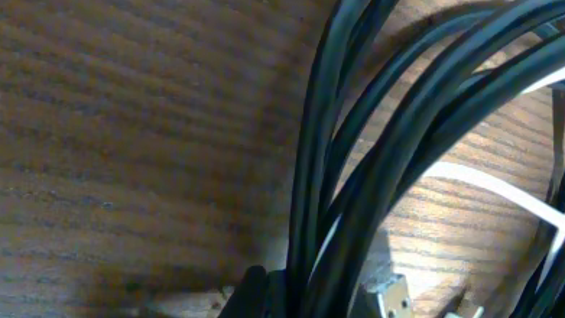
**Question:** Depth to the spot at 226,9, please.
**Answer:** 0.082 m

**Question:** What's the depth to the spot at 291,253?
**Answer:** 0.091 m

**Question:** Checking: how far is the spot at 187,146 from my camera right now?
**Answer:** 0.087 m

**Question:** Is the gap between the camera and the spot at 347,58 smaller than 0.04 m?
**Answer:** no

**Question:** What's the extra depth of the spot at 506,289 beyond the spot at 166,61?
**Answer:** 0.084 m

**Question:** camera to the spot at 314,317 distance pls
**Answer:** 0.082 m

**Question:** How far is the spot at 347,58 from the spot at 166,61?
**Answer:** 0.037 m

